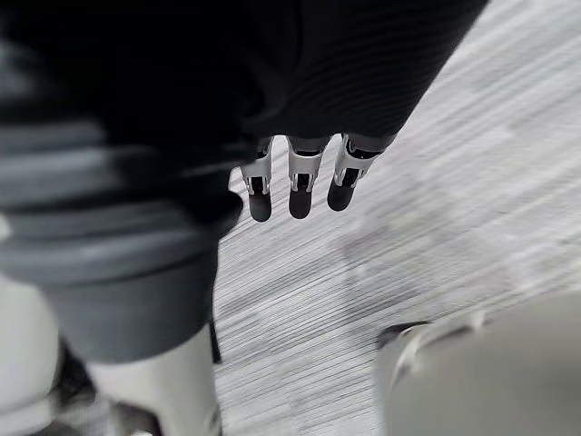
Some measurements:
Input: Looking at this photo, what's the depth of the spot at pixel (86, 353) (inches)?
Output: The spot at pixel (86, 353) sits about 2.5 in away.
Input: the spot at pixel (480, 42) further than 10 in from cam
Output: Yes
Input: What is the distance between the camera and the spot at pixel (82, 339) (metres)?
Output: 0.062 m.
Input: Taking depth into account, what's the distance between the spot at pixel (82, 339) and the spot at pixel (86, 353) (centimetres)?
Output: Straight line: 0.5 cm.
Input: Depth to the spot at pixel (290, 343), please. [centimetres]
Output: The depth is 57.1 cm.
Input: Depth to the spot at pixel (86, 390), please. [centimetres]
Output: That's 68.8 cm.
